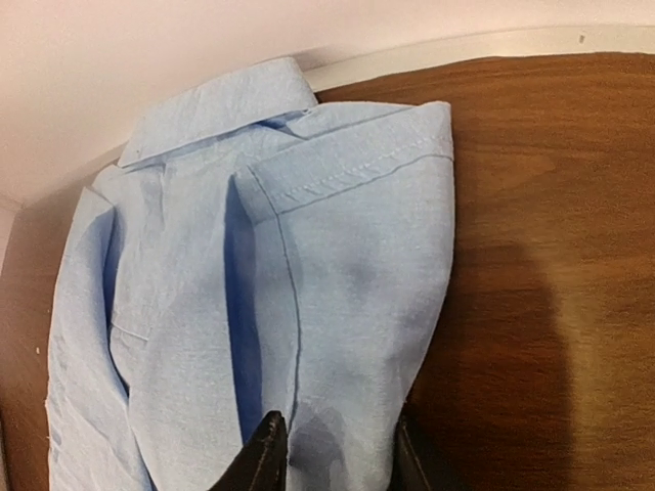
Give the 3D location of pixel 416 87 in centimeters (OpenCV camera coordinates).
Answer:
(3.4, -6.3, 12.9)

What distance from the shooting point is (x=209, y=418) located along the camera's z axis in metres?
0.114

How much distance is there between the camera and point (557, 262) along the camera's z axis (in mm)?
88

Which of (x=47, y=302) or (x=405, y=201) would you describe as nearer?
(x=405, y=201)

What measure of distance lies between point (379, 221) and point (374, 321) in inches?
1.29

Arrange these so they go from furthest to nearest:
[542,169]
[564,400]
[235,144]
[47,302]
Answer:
[47,302]
[235,144]
[542,169]
[564,400]

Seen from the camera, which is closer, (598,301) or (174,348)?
(598,301)

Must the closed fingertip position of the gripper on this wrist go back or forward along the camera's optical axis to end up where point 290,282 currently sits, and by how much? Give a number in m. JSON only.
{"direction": "forward", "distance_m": 0.031}

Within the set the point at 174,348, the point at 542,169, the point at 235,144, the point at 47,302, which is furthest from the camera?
the point at 47,302

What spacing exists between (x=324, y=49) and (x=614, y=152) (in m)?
0.142

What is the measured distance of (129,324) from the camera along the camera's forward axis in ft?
0.520

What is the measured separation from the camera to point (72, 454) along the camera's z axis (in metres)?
0.157

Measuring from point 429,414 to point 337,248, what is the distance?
6.2 cm

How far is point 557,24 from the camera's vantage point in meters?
0.108

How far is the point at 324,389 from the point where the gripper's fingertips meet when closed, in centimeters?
1.4

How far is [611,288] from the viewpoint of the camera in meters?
0.077

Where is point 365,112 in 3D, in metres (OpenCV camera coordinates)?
(0.013, -0.051, 0.127)

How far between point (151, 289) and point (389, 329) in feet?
0.397

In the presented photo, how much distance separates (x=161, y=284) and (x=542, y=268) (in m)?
0.158

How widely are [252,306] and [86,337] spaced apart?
12.6 cm

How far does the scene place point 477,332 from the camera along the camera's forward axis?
9.4 centimetres

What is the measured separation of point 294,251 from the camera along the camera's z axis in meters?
0.126

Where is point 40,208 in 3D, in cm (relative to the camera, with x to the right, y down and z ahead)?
(-40.0, -4.8, 35.6)

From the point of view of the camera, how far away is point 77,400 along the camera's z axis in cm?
16.1

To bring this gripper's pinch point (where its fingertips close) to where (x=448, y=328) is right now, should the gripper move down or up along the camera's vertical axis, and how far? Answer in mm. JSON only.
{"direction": "up", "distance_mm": 29}

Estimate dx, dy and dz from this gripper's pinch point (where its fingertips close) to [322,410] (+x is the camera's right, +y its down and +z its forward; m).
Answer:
(-0.005, -0.003, 0.007)
